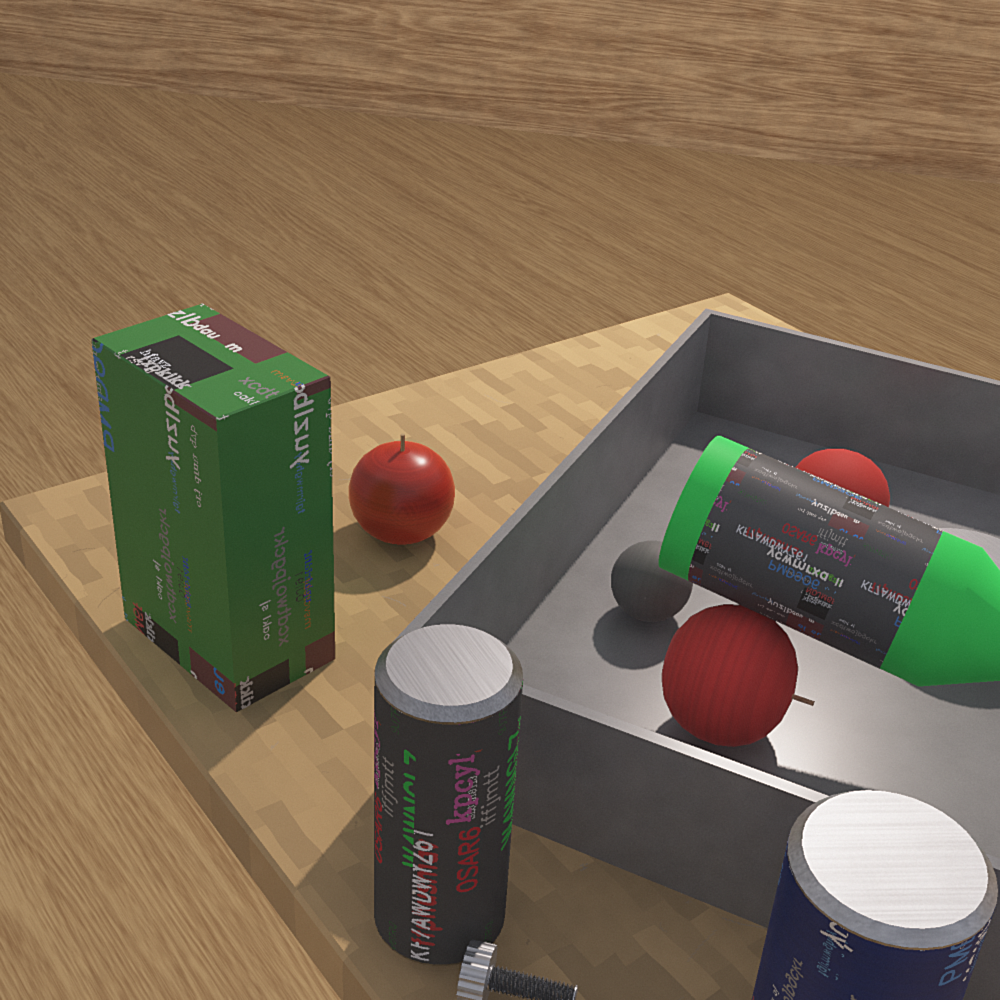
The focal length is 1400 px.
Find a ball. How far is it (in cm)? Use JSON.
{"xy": [647, 584], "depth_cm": 71.1}
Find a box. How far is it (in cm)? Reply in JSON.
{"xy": [220, 499], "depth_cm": 60.0}
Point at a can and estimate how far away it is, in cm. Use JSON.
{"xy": [443, 789], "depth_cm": 49.3}
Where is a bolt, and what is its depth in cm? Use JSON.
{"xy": [503, 980], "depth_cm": 52.7}
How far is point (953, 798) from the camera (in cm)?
63.8
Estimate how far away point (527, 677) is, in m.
0.694
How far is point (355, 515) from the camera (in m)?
0.777
